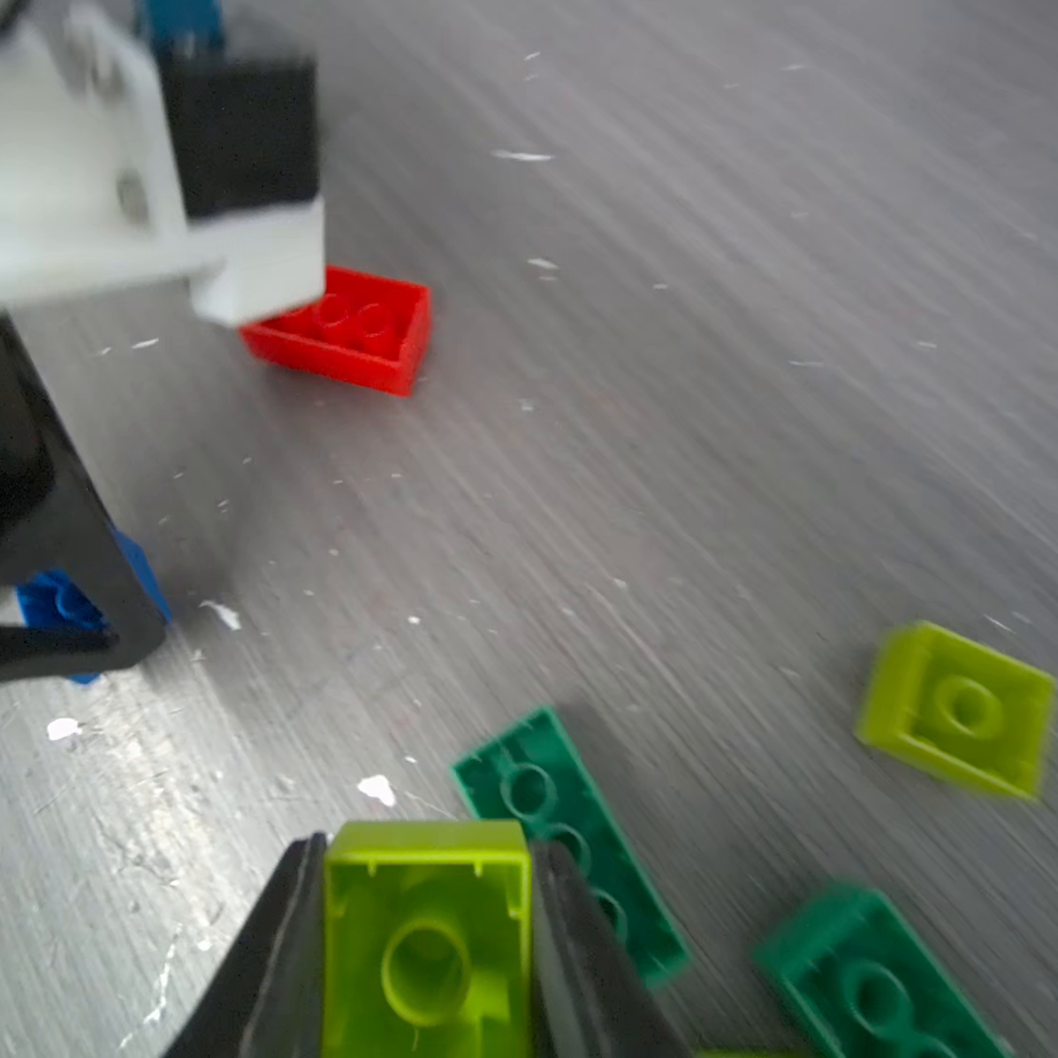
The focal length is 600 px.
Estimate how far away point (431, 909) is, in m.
0.084
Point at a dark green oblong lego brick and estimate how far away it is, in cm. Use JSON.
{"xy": [525, 780], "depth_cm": 16.1}
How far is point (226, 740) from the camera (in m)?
0.190
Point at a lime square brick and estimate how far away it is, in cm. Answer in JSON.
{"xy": [425, 916], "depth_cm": 8.4}
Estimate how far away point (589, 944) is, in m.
0.071
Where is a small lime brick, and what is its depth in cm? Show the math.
Pixel: (955, 702)
Edge pixels: (938, 777), (989, 649)
Apparent size = sqrt((989 - 938)^2 + (777 - 649)^2) = 138 px
Real size ≈ 3.4 cm
Depth = focal length * real size / apparent size = 600 * 3.4 / 138 = 14.8 cm
